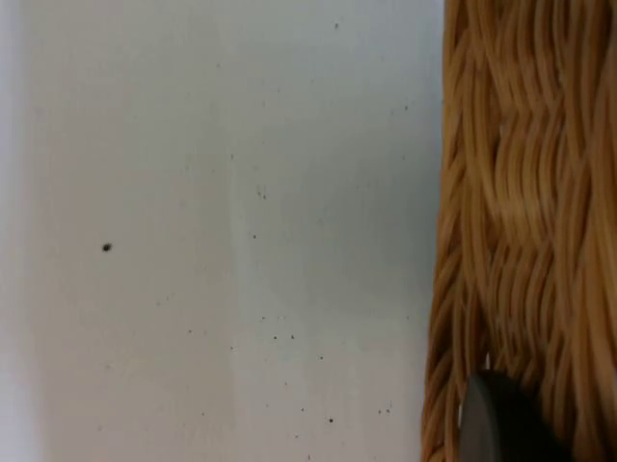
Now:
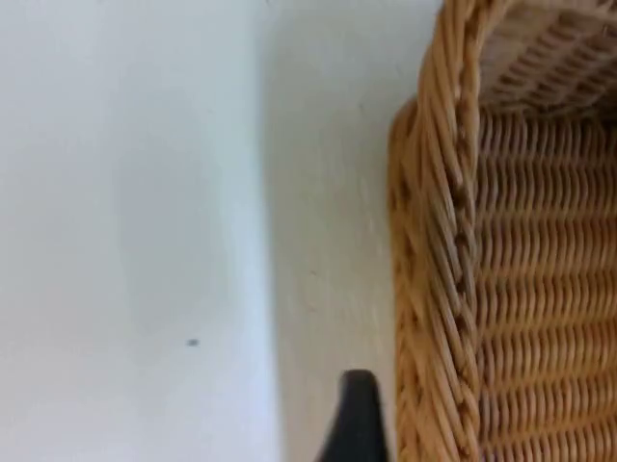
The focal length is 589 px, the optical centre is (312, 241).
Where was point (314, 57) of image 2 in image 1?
out of view
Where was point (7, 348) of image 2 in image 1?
out of view
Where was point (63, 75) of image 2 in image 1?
out of view
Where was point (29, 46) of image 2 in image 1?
out of view
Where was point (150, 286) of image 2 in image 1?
[48, 167]
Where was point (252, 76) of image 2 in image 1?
out of view
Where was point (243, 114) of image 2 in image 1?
out of view
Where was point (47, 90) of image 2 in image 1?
out of view
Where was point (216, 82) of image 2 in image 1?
out of view
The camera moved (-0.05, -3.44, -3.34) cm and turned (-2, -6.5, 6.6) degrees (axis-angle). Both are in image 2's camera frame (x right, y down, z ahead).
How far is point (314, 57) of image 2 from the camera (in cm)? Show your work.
Match in image 1: out of view, so can't triangulate
Depth ≈ 22.5 cm
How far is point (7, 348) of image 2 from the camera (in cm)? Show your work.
Match in image 1: out of view, so can't triangulate
Depth ≈ 18.9 cm
